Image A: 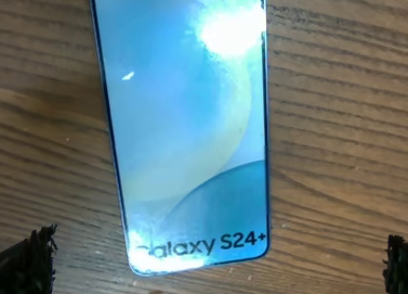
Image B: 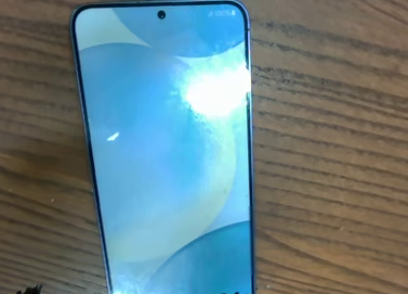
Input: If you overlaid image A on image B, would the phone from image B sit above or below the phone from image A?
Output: below
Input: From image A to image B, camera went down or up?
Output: up
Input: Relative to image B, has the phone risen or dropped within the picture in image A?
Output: risen
